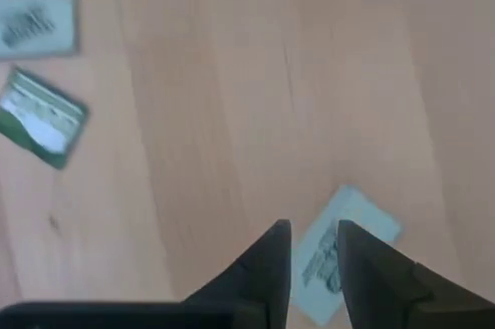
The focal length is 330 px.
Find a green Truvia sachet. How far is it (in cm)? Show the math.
Position in the image: (38, 115)
Endpoints: (21, 146), (55, 89)
Apparent size = sqrt((55 - 21)**2 + (146 - 89)**2) = 66 px
Physical size ~ 3.8 cm
Depth = focal length * physical size / apparent size = 330 * 3.8 / 66 = 19.0 cm
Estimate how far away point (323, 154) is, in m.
0.159
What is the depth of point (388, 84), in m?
0.153
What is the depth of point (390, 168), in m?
0.154
